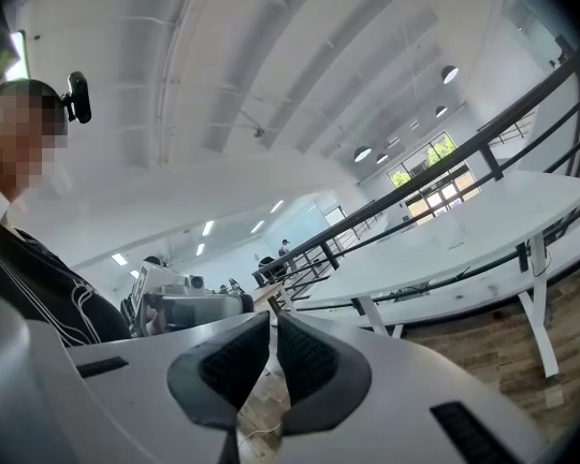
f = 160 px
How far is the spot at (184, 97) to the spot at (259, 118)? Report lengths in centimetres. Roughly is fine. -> about 178 centimetres
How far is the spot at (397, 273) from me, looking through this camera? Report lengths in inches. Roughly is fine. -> about 24 inches
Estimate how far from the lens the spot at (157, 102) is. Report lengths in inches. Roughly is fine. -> about 55 inches
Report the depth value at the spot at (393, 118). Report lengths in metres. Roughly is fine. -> about 5.05 metres
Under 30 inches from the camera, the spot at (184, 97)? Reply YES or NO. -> NO
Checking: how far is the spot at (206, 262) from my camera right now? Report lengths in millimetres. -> about 5927 millimetres
